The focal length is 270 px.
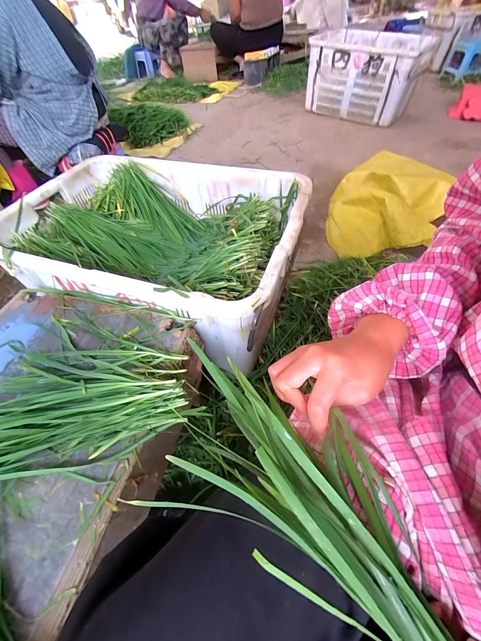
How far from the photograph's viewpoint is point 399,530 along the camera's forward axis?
0.576ft

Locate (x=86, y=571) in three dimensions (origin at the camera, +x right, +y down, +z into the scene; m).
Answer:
(-0.175, 0.285, 0.306)

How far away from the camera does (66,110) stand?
1.099 m

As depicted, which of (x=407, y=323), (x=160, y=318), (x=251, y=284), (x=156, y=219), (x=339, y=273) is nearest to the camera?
(x=407, y=323)

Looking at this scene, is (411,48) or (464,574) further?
(411,48)

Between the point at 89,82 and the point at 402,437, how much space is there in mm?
1603

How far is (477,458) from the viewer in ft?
0.623

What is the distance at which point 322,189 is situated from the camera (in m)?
1.340

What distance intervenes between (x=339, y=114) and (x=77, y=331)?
211.4cm

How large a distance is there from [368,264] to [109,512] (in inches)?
37.20

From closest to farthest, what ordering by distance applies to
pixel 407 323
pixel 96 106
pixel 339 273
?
pixel 407 323, pixel 339 273, pixel 96 106

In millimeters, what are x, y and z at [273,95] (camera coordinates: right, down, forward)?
(259, -1753, 2105)

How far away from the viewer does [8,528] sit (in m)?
0.331

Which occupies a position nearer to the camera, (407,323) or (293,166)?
(407,323)

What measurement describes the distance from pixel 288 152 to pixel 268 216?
1.246 meters

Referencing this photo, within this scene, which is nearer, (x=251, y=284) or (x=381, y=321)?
(x=381, y=321)

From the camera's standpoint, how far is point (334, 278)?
0.848m

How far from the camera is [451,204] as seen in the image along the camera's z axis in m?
0.282

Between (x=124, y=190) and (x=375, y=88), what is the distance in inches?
64.99

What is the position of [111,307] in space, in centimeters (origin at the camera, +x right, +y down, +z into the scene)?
(-25.7, -2.7, 53.8)

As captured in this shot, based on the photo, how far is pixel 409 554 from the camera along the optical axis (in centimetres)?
16.9

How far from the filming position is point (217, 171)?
74.2 cm

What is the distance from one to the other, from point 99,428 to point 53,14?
4.824ft
